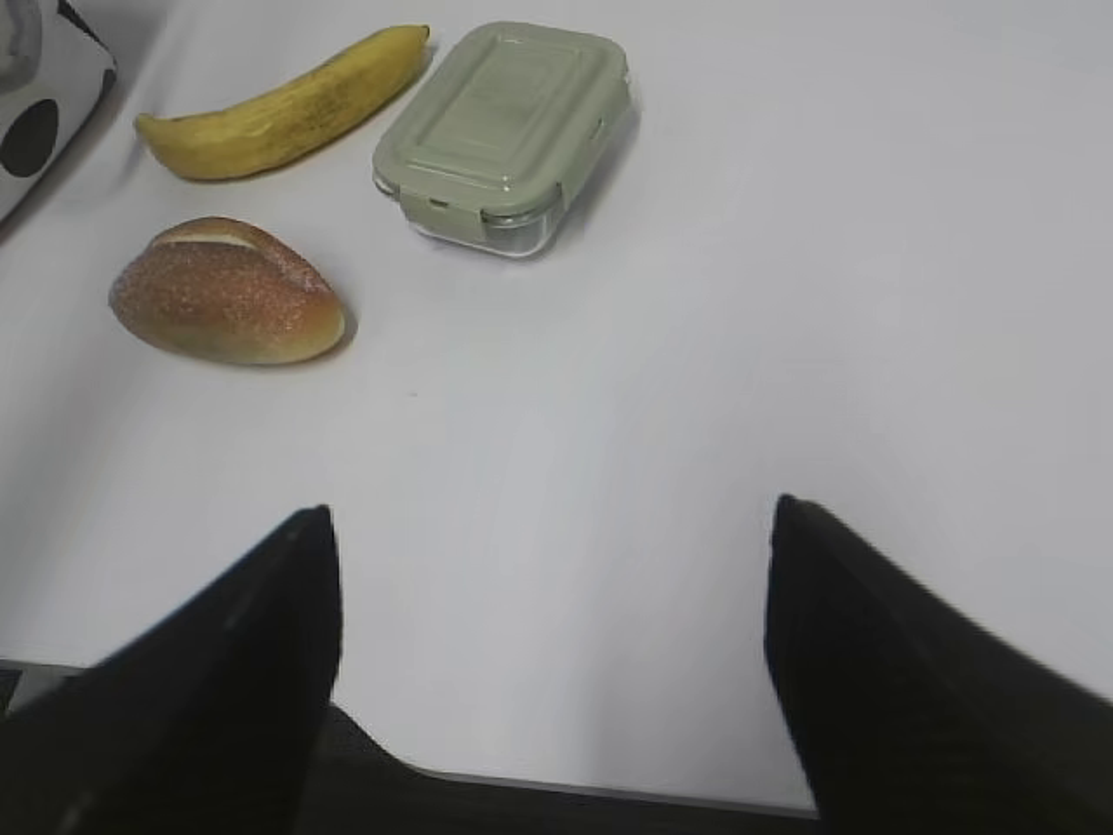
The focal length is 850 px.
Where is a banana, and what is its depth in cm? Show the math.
Pixel: (277, 113)
Edge pixels: (158, 159), (427, 65)
Size in the image = √((427 − 158)² + (159 − 65)²) = 285 px
Real size ≈ 17.7 cm
Depth = focal length × real size ÷ size in the image = 850 × 17.7 ÷ 285 = 52.8 cm
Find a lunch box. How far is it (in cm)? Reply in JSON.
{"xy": [503, 131], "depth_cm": 42.9}
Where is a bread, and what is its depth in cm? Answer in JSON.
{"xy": [228, 291], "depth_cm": 39.0}
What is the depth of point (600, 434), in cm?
39.1
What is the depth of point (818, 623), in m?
0.10
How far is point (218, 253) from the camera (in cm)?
39.9
